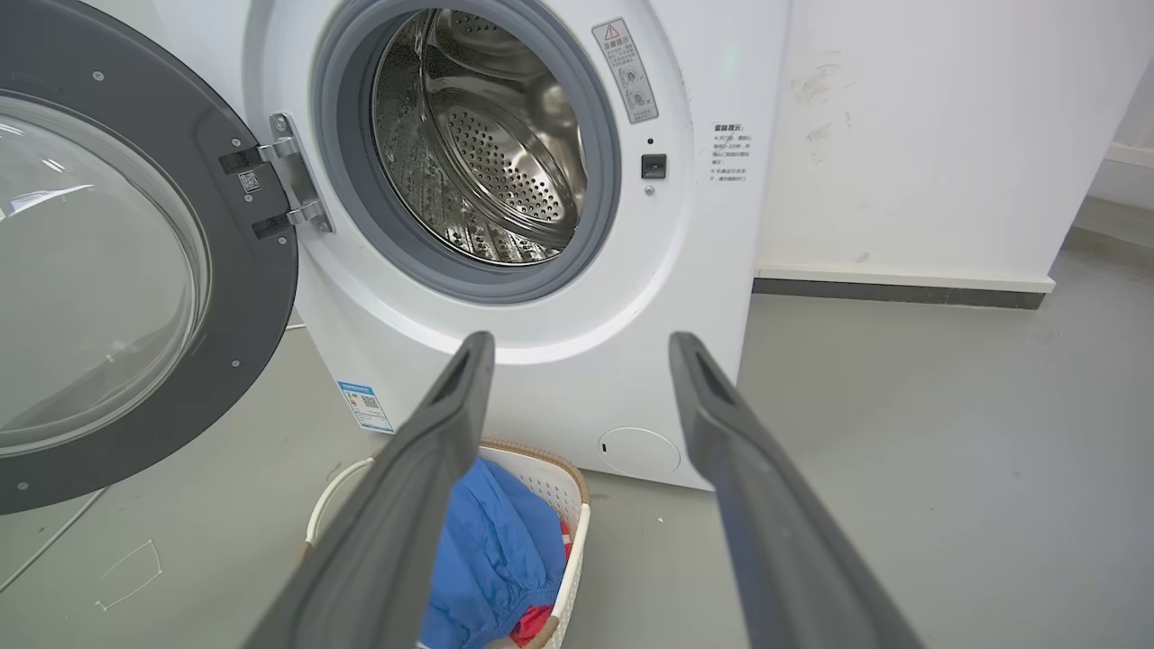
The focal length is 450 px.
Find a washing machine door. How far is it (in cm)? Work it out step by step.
Location: (257, 289)
Edge pixels: (149, 40), (149, 466)
Size in the image = 466 - 40 = 426 px
Real size ≈ 43.1 cm
Depth = focal length * real size / size in the image = 450 * 43.1 / 426 = 45.5 cm
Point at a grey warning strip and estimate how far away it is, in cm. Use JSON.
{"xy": [626, 70], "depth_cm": 36.9}
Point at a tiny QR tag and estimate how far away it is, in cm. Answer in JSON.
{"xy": [251, 182], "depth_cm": 47.4}
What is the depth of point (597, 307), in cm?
51.7
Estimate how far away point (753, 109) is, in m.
0.344
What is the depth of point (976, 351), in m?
0.850
